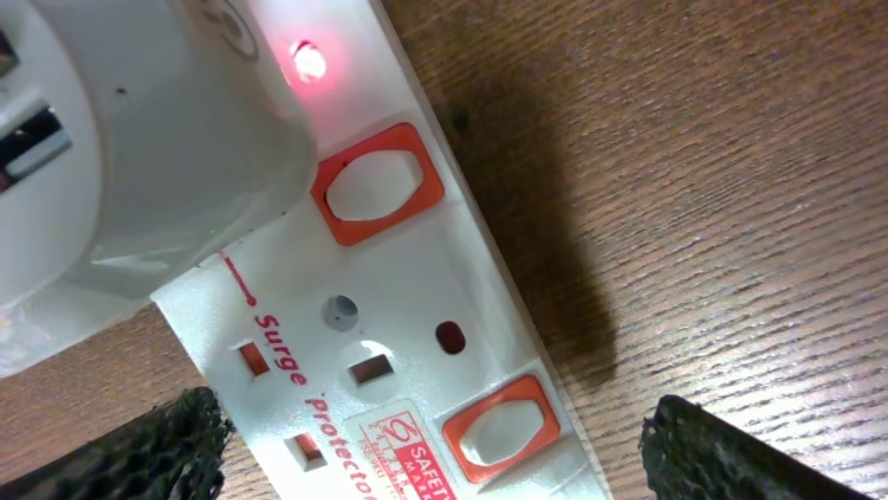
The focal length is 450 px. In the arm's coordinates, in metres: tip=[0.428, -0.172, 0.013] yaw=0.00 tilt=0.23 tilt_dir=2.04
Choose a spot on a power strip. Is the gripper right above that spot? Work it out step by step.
Power strip: at (375, 320)
Going straight down, the gripper lands at: (439, 414)
Error right in the image: about -0.011 m
Error up in the image: about 0.024 m
Image right, in the arm's axes = (cos(yaw), sin(yaw)) = (cos(0.00), sin(0.00)) = (1.000, 0.000)
Image up, in the arm's axes = (-sin(yaw), cos(yaw)) = (0.000, 1.000)
Move = error right * image right + error up * image up = -0.011 * (1.000, 0.000) + 0.024 * (0.000, 1.000) = (-0.011, 0.024) m
Target = tip + move = (0.428, -0.172) + (-0.011, 0.024) = (0.417, -0.148) m
Distance to move = sqrt((-0.011)^2 + 0.024^2) = 0.026 m
Lined up (within 0.02 m)? 0.026 >= 0.02, so no
